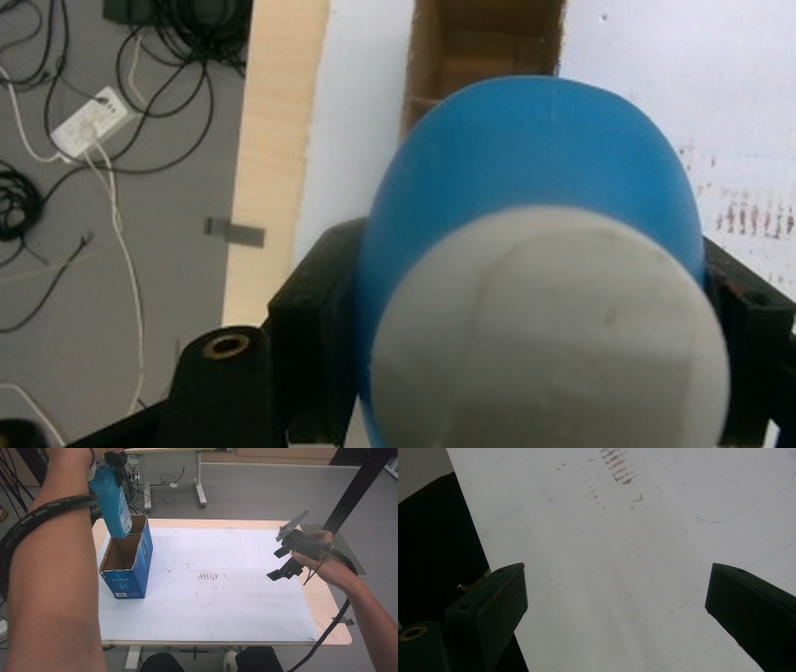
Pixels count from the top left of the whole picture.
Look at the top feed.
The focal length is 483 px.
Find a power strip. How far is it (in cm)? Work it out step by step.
Location: (90, 124)
Edge pixels: (80, 109), (105, 139)
Size in the image = sqrt((105 - 80)^2 + (139 - 109)^2) = 39 px
Physical size ≈ 9.7 cm
Distance from the camera = focal length * physical size / size in the image = 483 * 9.7 / 39 = 120.1 cm
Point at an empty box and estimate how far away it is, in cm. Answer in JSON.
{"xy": [490, 21], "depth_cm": 44.4}
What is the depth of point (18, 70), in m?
1.246
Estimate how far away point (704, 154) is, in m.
0.465
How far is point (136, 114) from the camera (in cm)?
121.8
